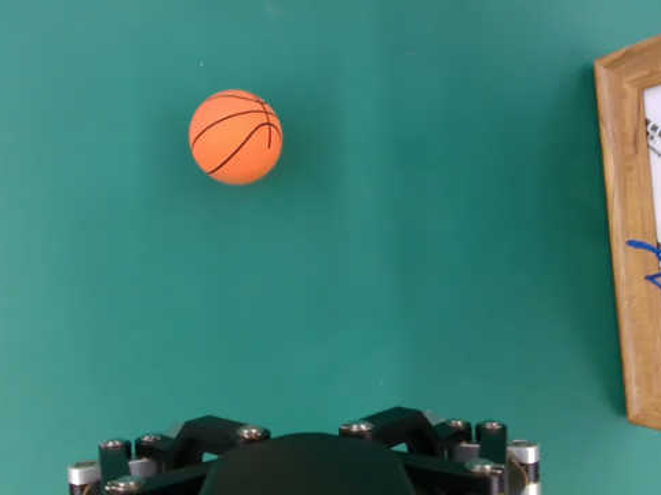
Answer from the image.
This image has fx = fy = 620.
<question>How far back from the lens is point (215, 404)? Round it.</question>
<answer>45 centimetres</answer>
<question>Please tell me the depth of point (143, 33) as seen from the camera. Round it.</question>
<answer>44 centimetres</answer>
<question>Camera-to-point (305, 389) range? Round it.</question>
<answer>45 centimetres</answer>
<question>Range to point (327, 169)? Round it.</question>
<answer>45 centimetres</answer>
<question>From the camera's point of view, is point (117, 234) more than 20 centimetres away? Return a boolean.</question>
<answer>true</answer>
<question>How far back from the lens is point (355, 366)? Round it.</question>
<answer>45 centimetres</answer>
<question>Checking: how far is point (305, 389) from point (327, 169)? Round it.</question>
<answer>16 centimetres</answer>
